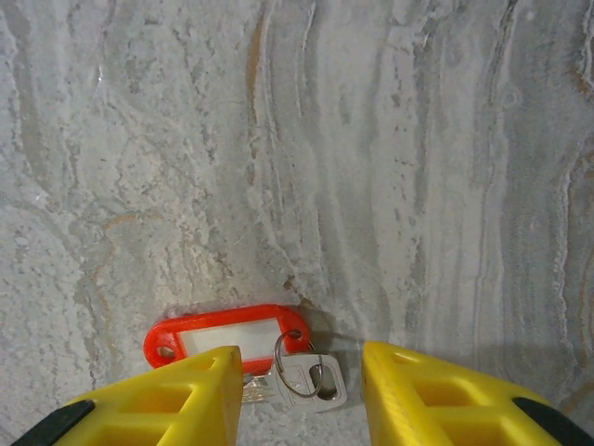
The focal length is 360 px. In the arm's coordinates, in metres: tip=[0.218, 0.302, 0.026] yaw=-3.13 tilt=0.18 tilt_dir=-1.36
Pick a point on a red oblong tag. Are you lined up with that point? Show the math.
Red oblong tag: pixel (227, 334)
Going straight down, the gripper lands at: (303, 338)
Offset right in the image ≈ -0.022 m
Offset up in the image ≈ 0.000 m
Image right, in the arm's axes = (cos(yaw), sin(yaw)) = (cos(-3.13), sin(-3.13)) = (-1.000, -0.012)
Image up, in the arm's axes = (-sin(yaw), cos(yaw)) = (0.012, -1.000)
Move = offset right × image right + offset up × image up = -0.022 × (-1.000, -0.012) + 0.000 × (0.012, -1.000) = (0.022, 0.000) m
Target = tip + move = (0.218, 0.302) + (0.022, 0.000) = (0.240, 0.302) m
Length of the move = √(0.022² + 0.000²) = 0.022 m
Lined up (within 0.02 m)? 0.022 ≥ 0.02, so no
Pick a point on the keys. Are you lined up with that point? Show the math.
Keys: pixel (306, 382)
Going straight down, the gripper lands at: (303, 338)
Offset right in the image ≈ 0.001 m
Offset up in the image ≈ -0.016 m
Image right, in the arm's axes = (cos(yaw), sin(yaw)) = (cos(-3.13), sin(-3.13)) = (-1.000, -0.012)
Image up, in the arm's axes = (-sin(yaw), cos(yaw)) = (0.012, -1.000)
Move = offset right × image right + offset up × image up = 0.001 × (-1.000, -0.012) + (-0.016) × (0.012, -1.000) = (-0.001, 0.016) m
Target = tip + move = (0.218, 0.302) + (-0.001, 0.016) = (0.217, 0.318) m
Length of the move = √((-0.001)² + 0.016²) = 0.016 m
Lined up (within 0.02 m)? 0.016 < 0.02, so yes
